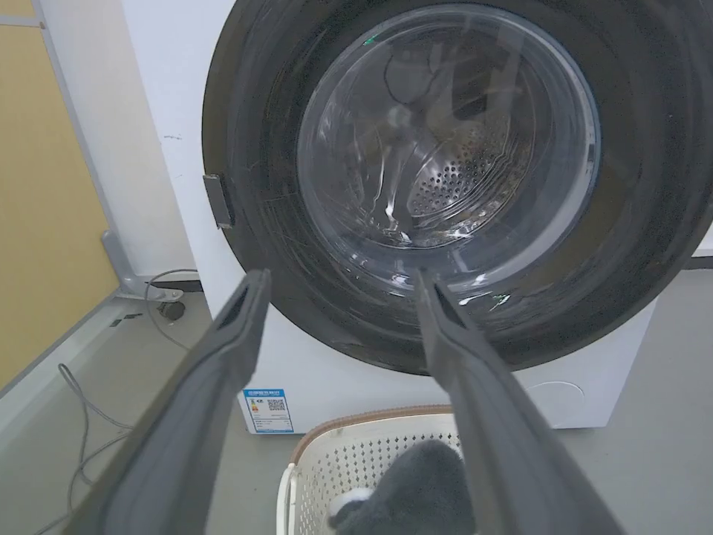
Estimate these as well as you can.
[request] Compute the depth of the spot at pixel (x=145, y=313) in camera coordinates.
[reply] Approximately 109.8 centimetres.
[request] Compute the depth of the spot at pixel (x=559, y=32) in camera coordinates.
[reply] Approximately 31.5 centimetres.
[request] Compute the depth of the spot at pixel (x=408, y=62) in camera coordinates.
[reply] Approximately 37.2 centimetres.
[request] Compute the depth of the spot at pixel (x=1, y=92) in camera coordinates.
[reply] Approximately 70.2 centimetres.
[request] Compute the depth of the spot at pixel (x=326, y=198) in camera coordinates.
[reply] Approximately 44.8 centimetres.
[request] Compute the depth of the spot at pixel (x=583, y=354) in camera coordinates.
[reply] Approximately 52.7 centimetres.
